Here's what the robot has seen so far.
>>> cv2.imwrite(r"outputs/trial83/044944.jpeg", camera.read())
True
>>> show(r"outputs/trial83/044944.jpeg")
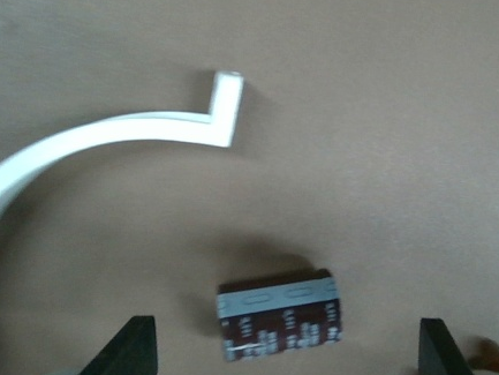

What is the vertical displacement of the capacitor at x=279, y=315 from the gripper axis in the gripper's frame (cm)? Move 0.8 centimetres up.
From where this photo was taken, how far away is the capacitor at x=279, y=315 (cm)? Maybe 17.1 centimetres.
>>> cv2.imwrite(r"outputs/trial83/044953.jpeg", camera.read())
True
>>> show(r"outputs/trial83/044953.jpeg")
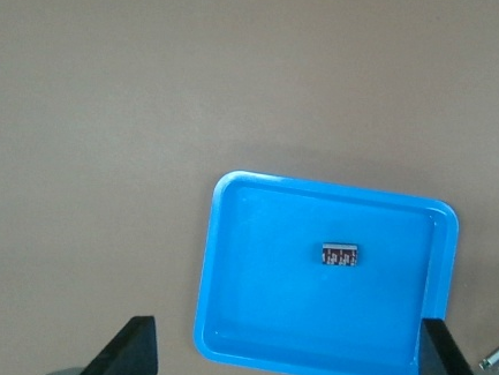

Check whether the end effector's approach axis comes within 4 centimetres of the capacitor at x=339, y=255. No
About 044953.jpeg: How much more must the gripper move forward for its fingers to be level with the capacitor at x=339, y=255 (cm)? Something like 43.7 centimetres.
